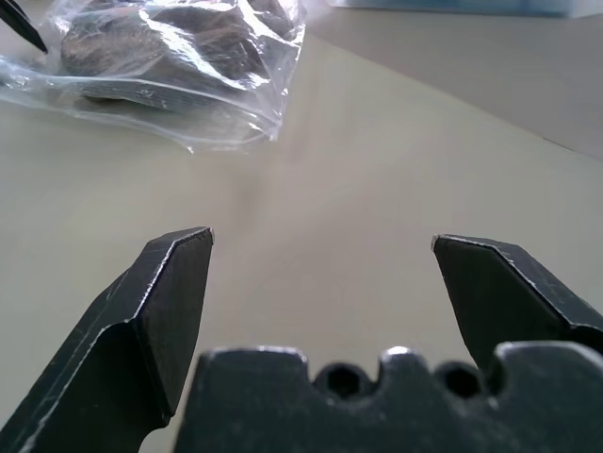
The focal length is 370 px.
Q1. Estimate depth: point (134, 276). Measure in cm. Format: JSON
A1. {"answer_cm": 6.6}

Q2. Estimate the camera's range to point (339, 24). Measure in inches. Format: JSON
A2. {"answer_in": 15.3}

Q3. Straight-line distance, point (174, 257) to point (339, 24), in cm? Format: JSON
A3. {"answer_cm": 38.9}

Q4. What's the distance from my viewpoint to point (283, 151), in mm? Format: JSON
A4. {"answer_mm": 249}

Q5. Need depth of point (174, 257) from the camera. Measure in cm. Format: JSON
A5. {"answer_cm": 7.4}

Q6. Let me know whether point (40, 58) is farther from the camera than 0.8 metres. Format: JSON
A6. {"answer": false}

